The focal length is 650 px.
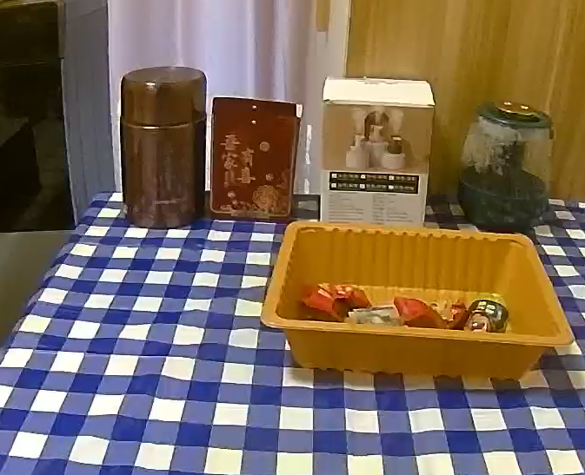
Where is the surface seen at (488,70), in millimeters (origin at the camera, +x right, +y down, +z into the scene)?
(272, -247, 884)

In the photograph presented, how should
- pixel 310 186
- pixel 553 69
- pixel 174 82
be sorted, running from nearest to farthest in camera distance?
pixel 174 82
pixel 553 69
pixel 310 186

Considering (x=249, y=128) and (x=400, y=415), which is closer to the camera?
(x=400, y=415)

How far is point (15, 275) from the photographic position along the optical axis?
1097 mm

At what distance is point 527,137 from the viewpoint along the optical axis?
2.639ft

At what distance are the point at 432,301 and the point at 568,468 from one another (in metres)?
0.27

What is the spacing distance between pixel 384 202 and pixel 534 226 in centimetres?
22.8

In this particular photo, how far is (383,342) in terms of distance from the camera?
1.839 feet

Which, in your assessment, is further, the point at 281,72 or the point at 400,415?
the point at 281,72

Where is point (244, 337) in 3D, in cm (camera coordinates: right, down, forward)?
(-4.8, 9.7, 63.4)

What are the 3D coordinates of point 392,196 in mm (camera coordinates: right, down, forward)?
(125, -53, 815)

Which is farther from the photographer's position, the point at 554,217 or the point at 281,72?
the point at 281,72

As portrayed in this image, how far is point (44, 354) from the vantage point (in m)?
0.59

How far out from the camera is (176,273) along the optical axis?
2.440ft

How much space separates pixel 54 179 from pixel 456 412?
77.2 cm

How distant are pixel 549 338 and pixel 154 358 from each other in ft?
1.19

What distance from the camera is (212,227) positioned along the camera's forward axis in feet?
2.82

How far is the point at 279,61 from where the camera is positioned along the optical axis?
171.6 cm

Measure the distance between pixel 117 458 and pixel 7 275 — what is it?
734 millimetres

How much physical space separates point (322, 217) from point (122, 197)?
0.31m

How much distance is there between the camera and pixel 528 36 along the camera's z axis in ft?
2.82

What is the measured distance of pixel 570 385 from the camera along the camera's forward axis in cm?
56.6

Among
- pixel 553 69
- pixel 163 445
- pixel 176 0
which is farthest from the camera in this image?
pixel 176 0
